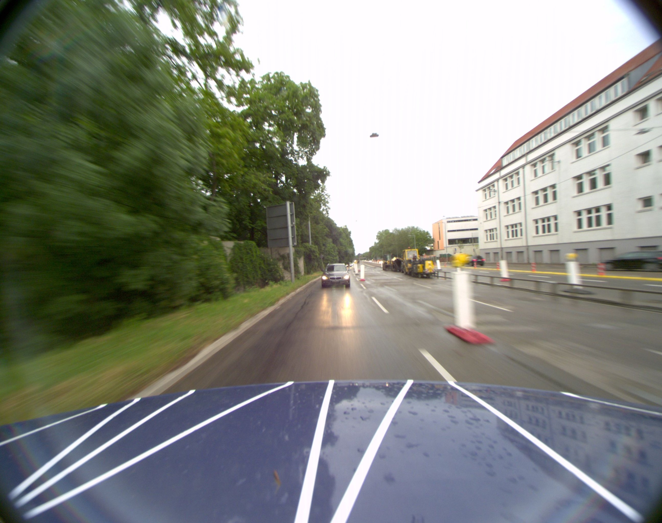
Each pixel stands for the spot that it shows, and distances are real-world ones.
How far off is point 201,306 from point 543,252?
39.0 m

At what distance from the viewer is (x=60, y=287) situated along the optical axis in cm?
505

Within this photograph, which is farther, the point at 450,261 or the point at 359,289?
the point at 450,261

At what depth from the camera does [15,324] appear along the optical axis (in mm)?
4810

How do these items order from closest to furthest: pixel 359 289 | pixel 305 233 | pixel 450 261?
pixel 359 289 < pixel 305 233 < pixel 450 261

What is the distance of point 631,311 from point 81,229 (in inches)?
537

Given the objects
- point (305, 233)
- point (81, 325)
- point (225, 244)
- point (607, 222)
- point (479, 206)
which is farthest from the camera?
point (479, 206)

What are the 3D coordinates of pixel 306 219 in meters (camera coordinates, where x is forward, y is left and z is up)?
(27.05, 3.01, 5.17)

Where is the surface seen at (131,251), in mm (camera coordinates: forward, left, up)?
(6085, 5245, 318)

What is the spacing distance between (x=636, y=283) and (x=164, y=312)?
64.6ft

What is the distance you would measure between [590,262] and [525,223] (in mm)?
10295

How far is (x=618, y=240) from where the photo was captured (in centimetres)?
2159

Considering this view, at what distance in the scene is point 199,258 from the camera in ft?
28.0

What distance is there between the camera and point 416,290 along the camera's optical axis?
1312 cm

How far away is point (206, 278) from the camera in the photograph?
8312 mm

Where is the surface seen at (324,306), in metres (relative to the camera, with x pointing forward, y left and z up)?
(8.90, 0.29, -1.61)

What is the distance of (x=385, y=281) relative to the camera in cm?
1910

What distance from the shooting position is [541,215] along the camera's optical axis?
30.2 meters

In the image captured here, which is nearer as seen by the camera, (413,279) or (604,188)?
(413,279)

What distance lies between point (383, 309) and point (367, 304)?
971 mm

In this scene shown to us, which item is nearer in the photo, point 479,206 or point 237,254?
point 237,254

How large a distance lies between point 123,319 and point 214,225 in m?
3.69

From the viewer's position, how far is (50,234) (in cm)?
406
